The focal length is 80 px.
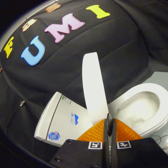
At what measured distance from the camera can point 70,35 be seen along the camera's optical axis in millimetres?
684

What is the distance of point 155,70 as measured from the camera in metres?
0.800

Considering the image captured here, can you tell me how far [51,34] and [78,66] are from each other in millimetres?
525

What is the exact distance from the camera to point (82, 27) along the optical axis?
0.646 meters

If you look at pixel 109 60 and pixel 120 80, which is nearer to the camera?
pixel 109 60

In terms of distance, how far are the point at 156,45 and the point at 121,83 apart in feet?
2.339

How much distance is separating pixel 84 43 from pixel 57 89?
0.614m

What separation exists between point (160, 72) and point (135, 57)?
37.5 cm

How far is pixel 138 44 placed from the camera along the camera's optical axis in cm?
69.6

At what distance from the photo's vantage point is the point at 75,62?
795mm

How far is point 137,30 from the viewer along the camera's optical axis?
618 millimetres

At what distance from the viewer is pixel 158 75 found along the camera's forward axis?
657mm

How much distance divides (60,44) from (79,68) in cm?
36.4

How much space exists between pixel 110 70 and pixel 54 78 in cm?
61.9

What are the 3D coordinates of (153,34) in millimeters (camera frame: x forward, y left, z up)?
(503, -671, 652)

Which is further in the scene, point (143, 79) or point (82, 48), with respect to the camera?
point (143, 79)

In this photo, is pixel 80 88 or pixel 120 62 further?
pixel 80 88

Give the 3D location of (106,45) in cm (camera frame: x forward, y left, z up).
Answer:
(72.2, -19.5, 43.5)

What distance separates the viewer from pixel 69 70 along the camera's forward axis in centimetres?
83.0

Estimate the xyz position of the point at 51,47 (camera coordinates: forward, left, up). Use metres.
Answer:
(0.732, 0.363, 0.411)

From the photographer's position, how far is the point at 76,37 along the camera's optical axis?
693 mm
